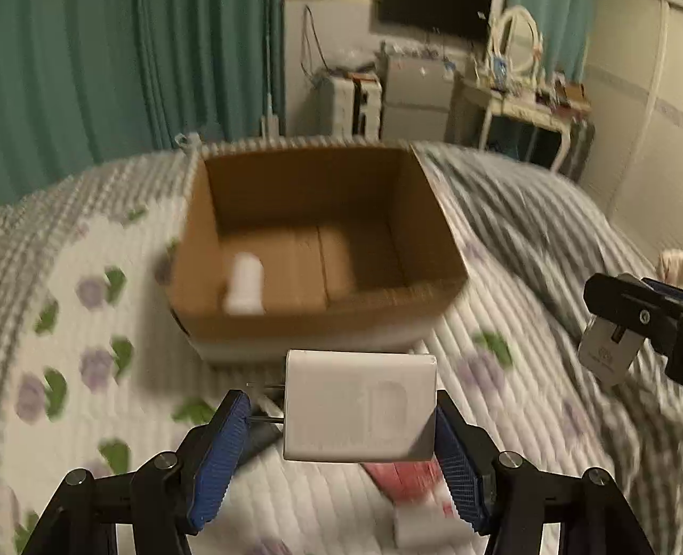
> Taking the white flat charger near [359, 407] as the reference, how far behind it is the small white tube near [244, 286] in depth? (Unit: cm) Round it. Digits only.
20
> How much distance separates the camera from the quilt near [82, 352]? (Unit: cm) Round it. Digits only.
25
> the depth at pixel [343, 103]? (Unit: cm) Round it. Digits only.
157
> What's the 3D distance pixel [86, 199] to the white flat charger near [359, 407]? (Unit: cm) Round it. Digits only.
55
